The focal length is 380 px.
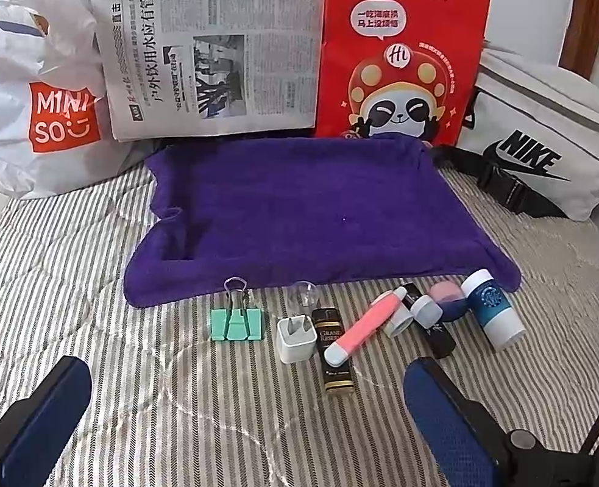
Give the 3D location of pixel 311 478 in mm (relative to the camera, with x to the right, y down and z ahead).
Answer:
(13, 162, 224)

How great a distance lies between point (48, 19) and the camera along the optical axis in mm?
237

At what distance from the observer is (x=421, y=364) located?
0.102 meters

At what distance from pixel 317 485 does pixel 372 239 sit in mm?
253

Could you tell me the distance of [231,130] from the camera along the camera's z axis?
0.437 meters

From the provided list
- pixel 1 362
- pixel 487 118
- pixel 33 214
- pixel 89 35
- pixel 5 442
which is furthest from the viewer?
pixel 487 118

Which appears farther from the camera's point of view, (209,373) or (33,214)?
(33,214)

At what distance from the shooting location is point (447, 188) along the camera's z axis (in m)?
0.432

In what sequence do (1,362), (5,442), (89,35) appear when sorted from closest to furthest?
(5,442)
(1,362)
(89,35)

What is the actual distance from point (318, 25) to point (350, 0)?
5.1cm

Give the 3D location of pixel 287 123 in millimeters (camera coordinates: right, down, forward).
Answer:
(-13, -155, 469)

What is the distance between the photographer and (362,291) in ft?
1.148

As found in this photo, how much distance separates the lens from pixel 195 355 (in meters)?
0.287

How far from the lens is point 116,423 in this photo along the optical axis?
0.770 feet

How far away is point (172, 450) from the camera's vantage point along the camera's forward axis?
22.7 cm

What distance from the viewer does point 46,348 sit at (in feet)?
0.878

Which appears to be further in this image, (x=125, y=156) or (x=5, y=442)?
(x=125, y=156)

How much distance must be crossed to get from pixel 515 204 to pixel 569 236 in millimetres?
108

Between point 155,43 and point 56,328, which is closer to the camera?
point 56,328

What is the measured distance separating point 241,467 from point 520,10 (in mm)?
782

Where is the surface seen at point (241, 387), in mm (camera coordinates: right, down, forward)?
(-43, 111, 272)

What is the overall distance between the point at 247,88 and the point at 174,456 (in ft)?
1.313

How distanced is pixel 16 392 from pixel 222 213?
281 millimetres
